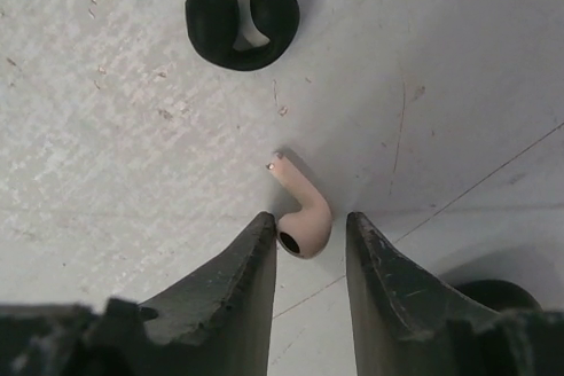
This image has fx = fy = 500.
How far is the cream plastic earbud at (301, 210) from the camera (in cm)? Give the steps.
Real size ≈ 2.8 cm
Edge pixels: (295, 167), (309, 257)
Size in the image = √((309 - 295)² + (257 - 167)²) = 91 px
Distance from the camera = focal length × real size / size in the image = 500 × 2.8 / 91 = 15.4 cm
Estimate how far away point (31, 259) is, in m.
0.167
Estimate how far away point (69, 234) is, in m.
0.161
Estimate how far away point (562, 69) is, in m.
0.126
